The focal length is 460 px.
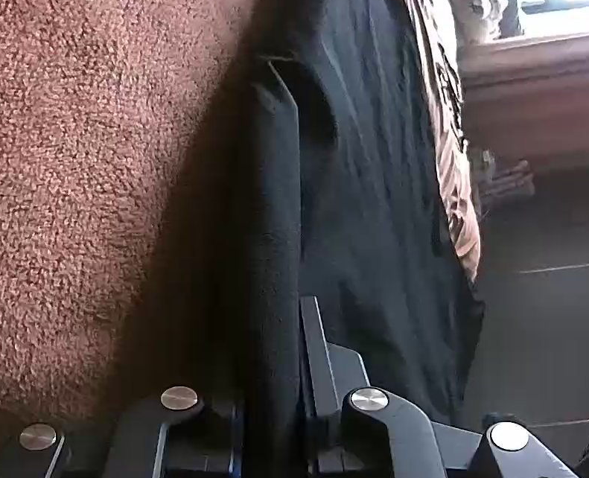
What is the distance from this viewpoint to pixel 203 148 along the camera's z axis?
0.430ft

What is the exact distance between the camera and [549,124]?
1755mm

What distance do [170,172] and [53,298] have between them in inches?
1.92

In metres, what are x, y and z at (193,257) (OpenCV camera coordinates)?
(-0.027, 0.005, 0.122)

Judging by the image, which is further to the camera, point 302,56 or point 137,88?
point 302,56

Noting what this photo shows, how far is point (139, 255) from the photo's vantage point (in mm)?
103

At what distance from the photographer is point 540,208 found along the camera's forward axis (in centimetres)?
196.3

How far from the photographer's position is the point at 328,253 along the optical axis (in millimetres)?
173

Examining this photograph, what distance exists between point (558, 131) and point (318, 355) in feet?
6.920

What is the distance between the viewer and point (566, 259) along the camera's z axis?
1.777m

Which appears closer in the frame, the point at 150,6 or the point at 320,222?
the point at 150,6

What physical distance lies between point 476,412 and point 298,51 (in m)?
1.760

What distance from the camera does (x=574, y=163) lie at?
1968mm

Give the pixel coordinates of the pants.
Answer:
(354, 135)

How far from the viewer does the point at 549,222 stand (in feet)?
6.252

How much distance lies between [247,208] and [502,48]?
1831 millimetres

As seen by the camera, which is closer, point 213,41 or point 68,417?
point 68,417

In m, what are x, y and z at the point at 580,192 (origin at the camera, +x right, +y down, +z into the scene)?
(1.396, -0.188, 1.915)
